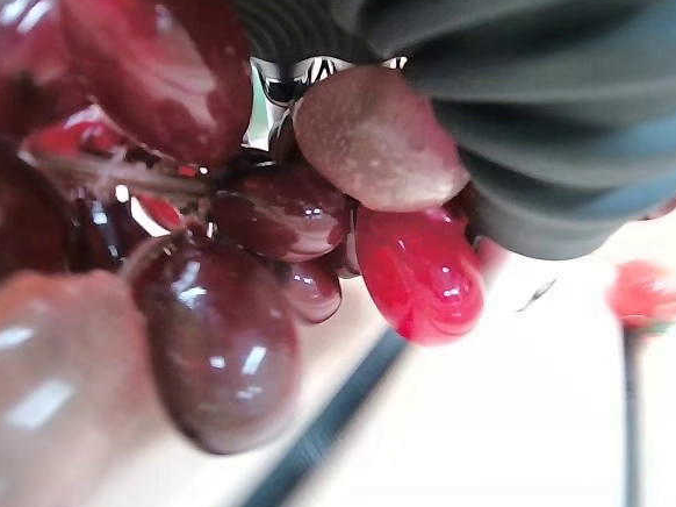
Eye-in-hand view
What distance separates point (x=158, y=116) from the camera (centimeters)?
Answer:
roughly 8.3 centimeters
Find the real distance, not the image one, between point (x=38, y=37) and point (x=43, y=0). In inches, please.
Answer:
roughly 0.3 inches
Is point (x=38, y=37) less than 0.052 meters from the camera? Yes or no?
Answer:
no
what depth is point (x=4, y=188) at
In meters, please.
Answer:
roughly 0.079 meters
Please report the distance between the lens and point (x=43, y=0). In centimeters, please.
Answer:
roughly 8.2 centimeters
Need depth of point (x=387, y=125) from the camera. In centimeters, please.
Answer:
roughly 8.3 centimeters
